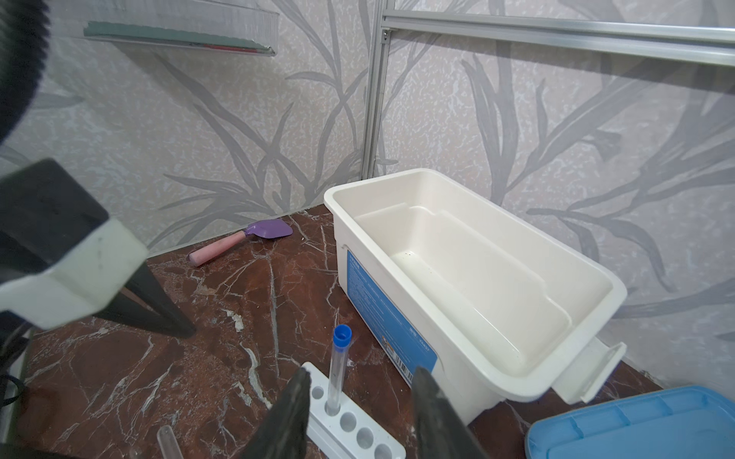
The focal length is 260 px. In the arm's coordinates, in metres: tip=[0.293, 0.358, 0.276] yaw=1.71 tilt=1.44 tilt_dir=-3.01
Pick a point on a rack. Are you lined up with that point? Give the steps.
Rack: at (349, 425)
Spot straight below the gripper: below the image
Gap right in the image ≈ 0.011 m
Gap up in the image ≈ 0.070 m
Image right, in the arm's axes = (cos(yaw), sin(yaw)) = (cos(1.71), sin(1.71)) = (-0.139, 0.990)
Image up, in the arm's axes = (-sin(yaw), cos(yaw)) = (-0.990, -0.139)
Move = gap right × image right + gap up × image up = 0.011 × (-0.139, 0.990) + 0.070 × (-0.990, -0.139) = (-0.071, 0.001) m
Goal = tip + move = (0.293, 0.358) + (-0.071, 0.001) = (0.222, 0.359) m
Length of the move = √((-0.071)² + 0.001²) = 0.071 m
Lined up (within 0.02 m)? 0.071 ≥ 0.02, so no
